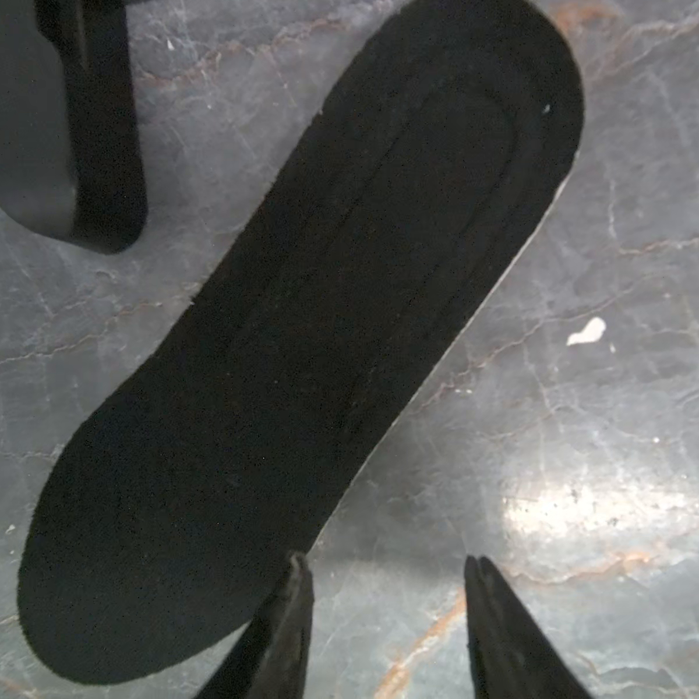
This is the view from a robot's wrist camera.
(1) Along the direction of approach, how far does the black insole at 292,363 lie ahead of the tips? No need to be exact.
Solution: Around 46 millimeters
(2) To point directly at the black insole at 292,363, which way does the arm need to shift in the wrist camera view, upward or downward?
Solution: Up
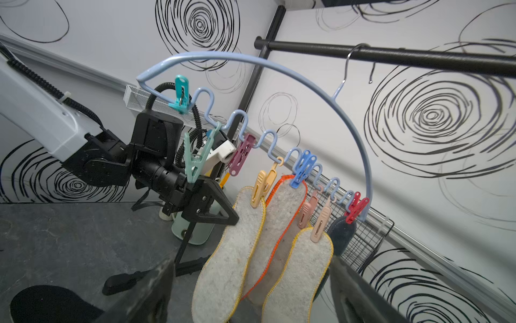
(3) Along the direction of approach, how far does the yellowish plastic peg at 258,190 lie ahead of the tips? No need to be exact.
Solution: Around 159 millimeters
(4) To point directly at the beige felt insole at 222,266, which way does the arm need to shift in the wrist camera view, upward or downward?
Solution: Down
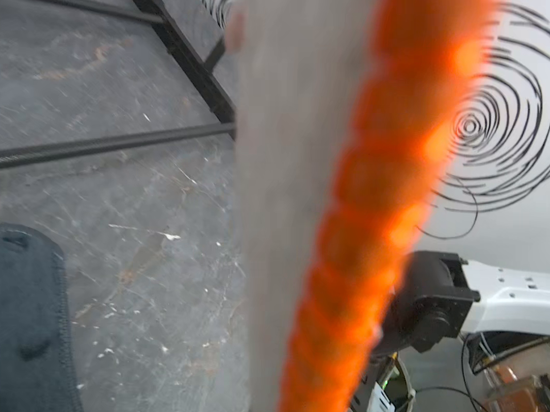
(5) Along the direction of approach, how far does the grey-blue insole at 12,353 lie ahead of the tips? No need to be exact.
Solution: Around 87 millimeters
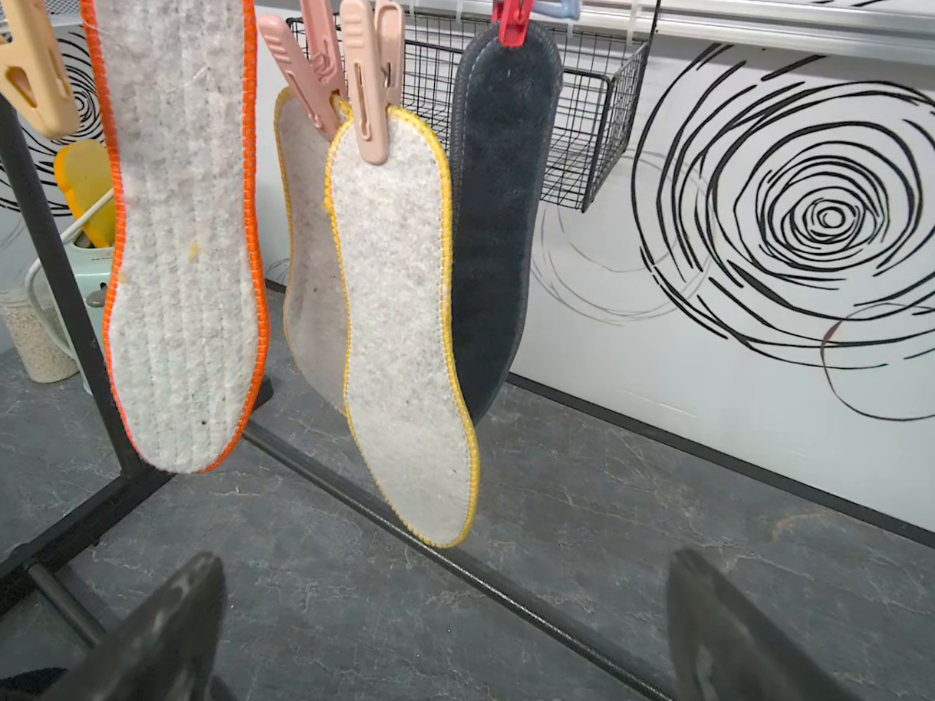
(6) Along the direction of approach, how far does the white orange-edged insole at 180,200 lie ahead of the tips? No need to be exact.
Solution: Around 113 millimeters
